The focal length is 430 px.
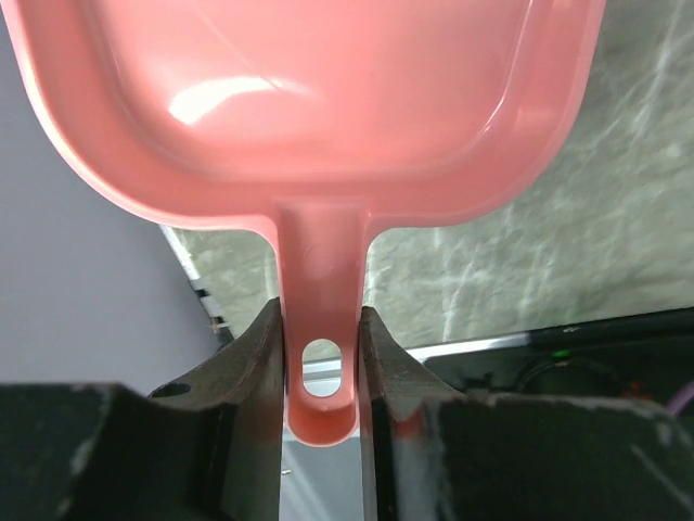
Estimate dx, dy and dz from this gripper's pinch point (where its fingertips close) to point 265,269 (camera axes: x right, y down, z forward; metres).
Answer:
(-0.055, -0.013, 0.174)

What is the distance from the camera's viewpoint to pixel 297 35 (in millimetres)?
113

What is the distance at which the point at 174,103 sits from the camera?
4.68 inches

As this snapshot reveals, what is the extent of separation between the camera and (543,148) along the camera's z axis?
0.114 m

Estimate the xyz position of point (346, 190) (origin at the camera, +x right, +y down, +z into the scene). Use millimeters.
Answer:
(0, -20, 117)

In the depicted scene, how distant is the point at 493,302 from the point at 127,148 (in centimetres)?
24.7

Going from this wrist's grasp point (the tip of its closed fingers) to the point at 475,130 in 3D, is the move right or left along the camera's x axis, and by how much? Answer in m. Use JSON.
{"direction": "right", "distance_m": 0.044}

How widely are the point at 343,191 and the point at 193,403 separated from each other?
0.069m

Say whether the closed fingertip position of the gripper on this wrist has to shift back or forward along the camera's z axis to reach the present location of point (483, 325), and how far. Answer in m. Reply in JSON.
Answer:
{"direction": "forward", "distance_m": 0.154}

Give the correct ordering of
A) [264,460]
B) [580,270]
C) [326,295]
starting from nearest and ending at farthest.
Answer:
[264,460]
[326,295]
[580,270]

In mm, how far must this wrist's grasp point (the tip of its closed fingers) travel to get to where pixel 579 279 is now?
197

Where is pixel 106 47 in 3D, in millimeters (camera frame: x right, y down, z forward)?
(-64, -58, 112)

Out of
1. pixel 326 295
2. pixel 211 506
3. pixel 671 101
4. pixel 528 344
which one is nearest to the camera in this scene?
pixel 211 506

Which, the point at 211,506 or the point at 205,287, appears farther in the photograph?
the point at 205,287

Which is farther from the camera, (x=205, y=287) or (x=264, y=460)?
(x=205, y=287)

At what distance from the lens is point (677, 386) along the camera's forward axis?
0.282 metres

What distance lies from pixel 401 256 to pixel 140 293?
202 mm

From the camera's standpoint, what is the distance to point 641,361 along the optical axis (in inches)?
11.00

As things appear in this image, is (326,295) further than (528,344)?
No

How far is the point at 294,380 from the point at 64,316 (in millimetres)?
215

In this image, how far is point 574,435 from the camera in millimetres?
32

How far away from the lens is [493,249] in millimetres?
273

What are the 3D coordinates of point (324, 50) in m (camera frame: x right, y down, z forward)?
(-0.006, -0.058, 0.114)

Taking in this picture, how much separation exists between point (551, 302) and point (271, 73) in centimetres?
24.3

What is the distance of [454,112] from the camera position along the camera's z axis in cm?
12.2

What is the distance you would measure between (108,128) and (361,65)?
7.2cm

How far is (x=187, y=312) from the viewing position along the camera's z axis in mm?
370
